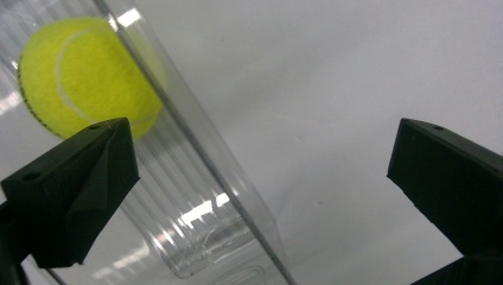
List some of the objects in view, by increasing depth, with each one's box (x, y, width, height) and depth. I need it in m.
yellow tennis ball: [18, 18, 143, 120]; 0.114 m
clear plastic container: [0, 0, 294, 285]; 0.199 m

